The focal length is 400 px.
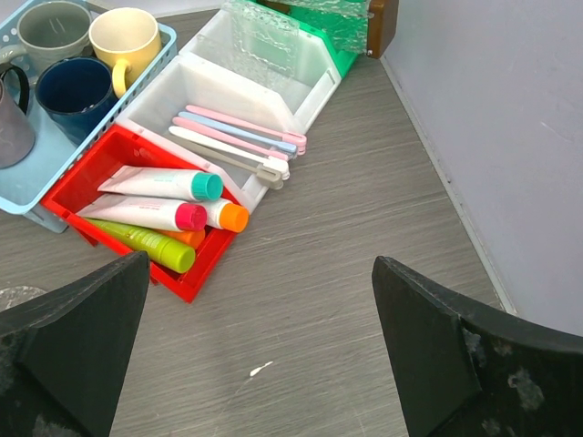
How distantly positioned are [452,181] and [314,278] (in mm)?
231

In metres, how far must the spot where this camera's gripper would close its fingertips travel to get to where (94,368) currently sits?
0.066

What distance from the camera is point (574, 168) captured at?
0.386 metres

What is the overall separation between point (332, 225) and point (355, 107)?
189mm

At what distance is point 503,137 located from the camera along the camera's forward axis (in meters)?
0.459

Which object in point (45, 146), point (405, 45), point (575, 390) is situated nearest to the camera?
point (575, 390)

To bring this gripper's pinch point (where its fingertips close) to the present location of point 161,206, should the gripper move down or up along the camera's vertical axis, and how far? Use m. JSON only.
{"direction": "up", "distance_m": 0.030}

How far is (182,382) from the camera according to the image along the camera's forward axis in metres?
0.395

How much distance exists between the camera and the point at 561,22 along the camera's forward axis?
366 mm

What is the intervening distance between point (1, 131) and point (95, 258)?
0.182m

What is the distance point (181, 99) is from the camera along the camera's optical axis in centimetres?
51.1

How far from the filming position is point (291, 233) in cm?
47.6

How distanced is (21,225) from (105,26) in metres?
0.259

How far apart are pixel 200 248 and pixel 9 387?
34.6cm

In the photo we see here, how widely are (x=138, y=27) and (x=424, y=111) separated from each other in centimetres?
40.0

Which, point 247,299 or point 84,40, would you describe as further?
point 84,40

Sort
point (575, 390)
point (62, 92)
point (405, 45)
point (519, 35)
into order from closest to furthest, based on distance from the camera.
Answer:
1. point (575, 390)
2. point (519, 35)
3. point (62, 92)
4. point (405, 45)

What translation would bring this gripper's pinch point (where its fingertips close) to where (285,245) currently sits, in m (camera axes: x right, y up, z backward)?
(0.005, -0.014, -0.320)

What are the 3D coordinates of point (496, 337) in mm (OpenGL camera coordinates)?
(38, -22, -75)

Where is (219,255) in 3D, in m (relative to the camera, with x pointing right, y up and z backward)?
(-0.078, -0.040, -0.424)

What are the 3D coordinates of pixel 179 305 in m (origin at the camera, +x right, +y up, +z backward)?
(-0.124, -0.096, -0.427)

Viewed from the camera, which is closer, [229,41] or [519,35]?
[519,35]

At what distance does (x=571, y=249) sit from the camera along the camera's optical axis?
40.7cm

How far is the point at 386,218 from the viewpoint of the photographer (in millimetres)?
496

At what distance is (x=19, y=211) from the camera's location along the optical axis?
368 mm

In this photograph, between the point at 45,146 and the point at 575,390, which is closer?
the point at 575,390

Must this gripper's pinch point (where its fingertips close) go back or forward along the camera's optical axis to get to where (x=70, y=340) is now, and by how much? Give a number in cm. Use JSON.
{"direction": "back", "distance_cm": 6.0}
